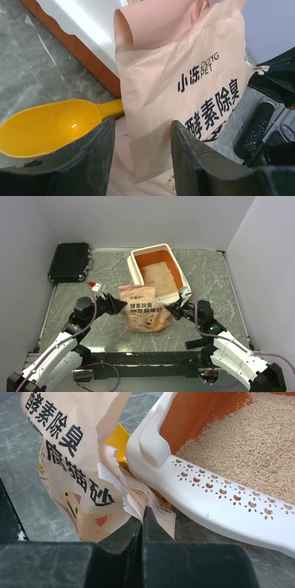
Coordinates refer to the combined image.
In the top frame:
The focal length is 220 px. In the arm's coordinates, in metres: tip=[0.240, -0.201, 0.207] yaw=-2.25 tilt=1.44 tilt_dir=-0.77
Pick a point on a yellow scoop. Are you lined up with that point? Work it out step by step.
Yellow scoop: pixel (44, 127)
Spot straight below the gripper: (142, 124)
Gap right in the picture ≈ -0.045 m
Gap up in the picture ≈ 0.042 m
Picture right, in the arm's axes = (cos(yaw), sin(yaw)) = (cos(-2.25), sin(-2.25)) = (-0.628, -0.778)
Picture up, in the arm's axes = (-sin(yaw), cos(yaw)) = (0.778, -0.628)
Move = gap right × picture right + gap up × picture up = -0.045 × (-0.628, -0.778) + 0.042 × (0.778, -0.628) = (0.061, 0.009) m
Target = tip + move = (0.240, -0.201) + (0.061, 0.009) = (0.301, -0.192) m
Distance to move = √(0.061² + 0.009²) = 0.062 m
Lined up (within 0.02 m)? 0.062 ≥ 0.02, so no
